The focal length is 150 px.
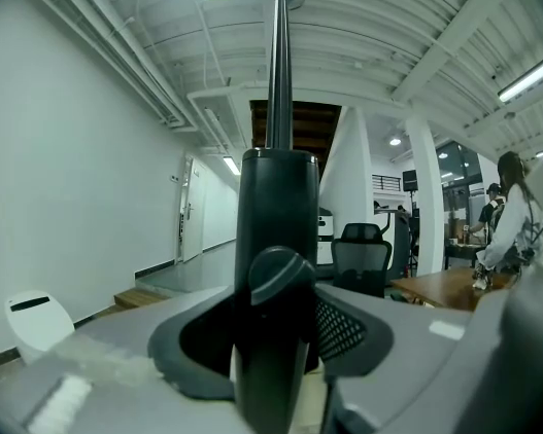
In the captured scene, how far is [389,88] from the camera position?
4.529 feet

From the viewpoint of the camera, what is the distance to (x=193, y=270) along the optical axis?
2.276 meters

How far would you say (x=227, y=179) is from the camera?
458.2 centimetres

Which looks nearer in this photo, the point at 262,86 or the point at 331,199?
the point at 262,86

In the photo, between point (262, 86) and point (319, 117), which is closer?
point (262, 86)

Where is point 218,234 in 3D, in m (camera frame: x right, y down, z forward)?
(-1.537, 0.544, 4.424)

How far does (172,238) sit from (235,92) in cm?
247.6

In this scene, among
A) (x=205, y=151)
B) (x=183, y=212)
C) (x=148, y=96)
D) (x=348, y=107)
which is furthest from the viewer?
(x=205, y=151)

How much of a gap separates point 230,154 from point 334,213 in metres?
2.535

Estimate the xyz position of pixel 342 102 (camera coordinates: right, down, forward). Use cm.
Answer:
(89.6, -139.8, 154.2)

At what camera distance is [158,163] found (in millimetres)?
1944

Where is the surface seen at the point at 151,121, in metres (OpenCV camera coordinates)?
(-1.713, -1.347, 1.642)

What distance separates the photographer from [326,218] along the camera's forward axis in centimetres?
225.0

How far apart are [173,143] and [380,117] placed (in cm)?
516.5

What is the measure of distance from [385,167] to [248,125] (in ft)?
20.322

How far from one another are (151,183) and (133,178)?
36.1cm

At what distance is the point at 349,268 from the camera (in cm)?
122.3

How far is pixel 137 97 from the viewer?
4.115 feet

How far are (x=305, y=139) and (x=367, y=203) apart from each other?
4.671 ft

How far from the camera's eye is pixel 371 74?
1237 mm

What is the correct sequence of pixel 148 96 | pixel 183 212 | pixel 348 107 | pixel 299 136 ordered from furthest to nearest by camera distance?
pixel 183 212 → pixel 299 136 → pixel 348 107 → pixel 148 96

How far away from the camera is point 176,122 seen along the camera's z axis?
6.195 ft
